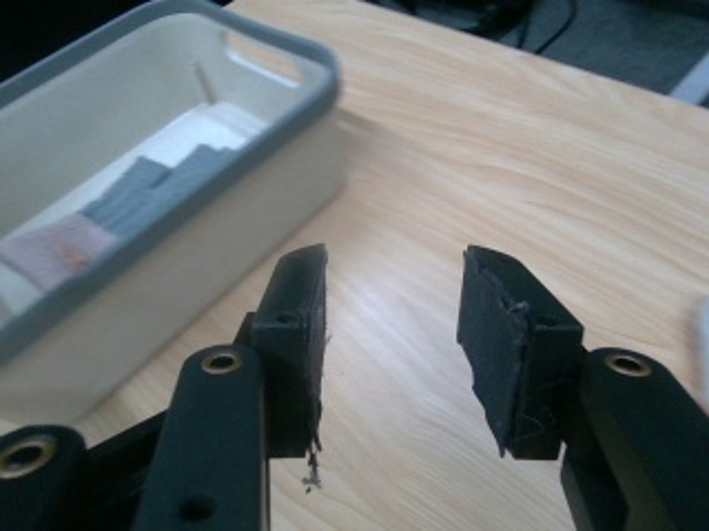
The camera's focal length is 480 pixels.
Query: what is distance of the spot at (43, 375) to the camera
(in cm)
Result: Roughly 22.0cm from the viewpoint.
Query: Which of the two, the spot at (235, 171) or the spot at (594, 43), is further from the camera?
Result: The spot at (594, 43), by depth.
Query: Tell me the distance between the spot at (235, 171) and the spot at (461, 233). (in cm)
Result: Straight line: 14.2cm.
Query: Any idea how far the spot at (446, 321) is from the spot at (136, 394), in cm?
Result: About 17.7cm.
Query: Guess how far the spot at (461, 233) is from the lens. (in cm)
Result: Close to 30.0cm.
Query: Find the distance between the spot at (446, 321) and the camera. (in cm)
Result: It's roughly 26.7cm from the lens.
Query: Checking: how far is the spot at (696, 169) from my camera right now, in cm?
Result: Around 30.6cm.
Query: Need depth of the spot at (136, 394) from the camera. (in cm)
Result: I'd say 26.5cm.
